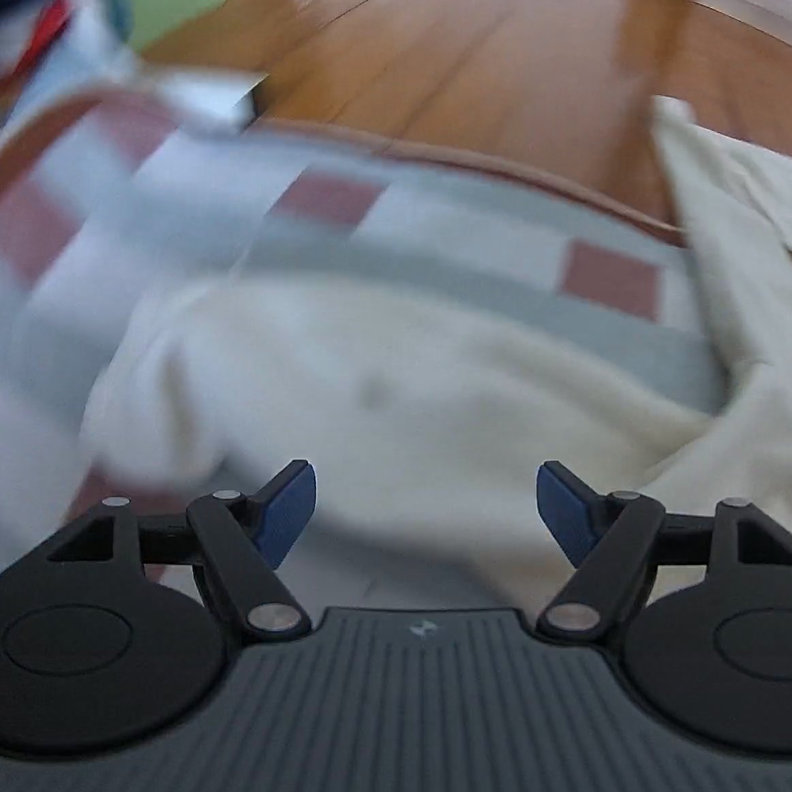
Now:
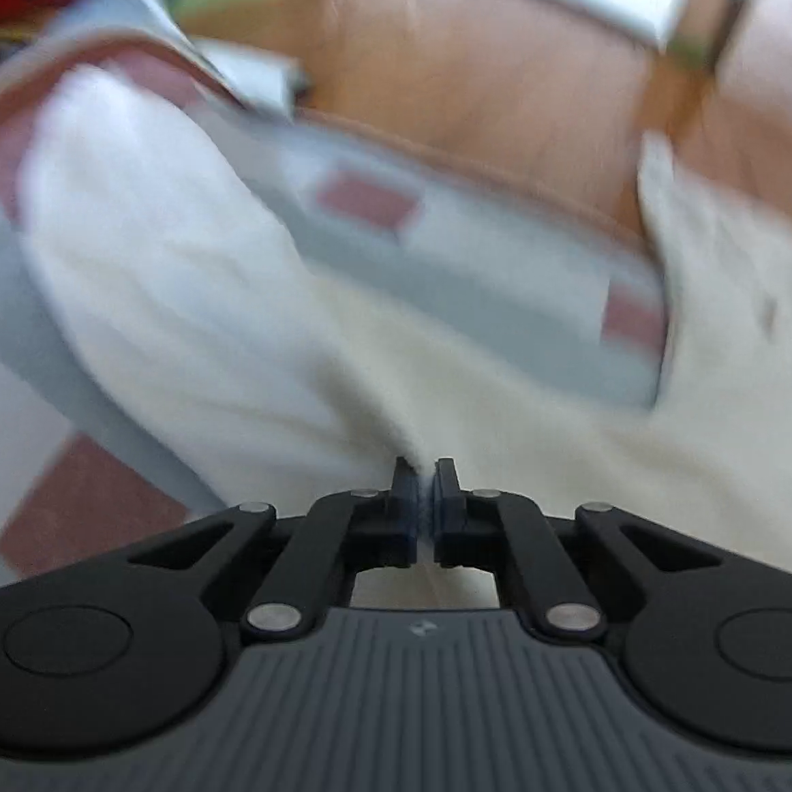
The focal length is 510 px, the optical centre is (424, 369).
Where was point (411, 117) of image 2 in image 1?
[383, 106]
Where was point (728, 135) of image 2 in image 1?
[718, 56]
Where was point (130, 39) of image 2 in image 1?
[89, 99]
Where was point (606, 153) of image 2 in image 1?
[588, 101]
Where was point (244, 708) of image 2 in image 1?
on the gripper
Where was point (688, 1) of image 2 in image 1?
out of view
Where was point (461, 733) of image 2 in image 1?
on the gripper
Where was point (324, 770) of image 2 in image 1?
on the gripper
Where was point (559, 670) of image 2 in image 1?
on the gripper
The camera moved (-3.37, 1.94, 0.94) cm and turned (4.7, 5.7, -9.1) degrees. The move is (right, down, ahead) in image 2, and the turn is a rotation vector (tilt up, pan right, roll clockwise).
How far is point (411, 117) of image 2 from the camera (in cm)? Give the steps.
Same point in image 1: (383, 106)
Lens distortion: too large to triangulate
Depth by eye ≈ 44.6 cm
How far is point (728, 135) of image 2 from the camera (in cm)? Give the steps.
Same point in image 1: (718, 56)
Lens distortion: too large to triangulate
Depth by eye ≈ 71.9 cm
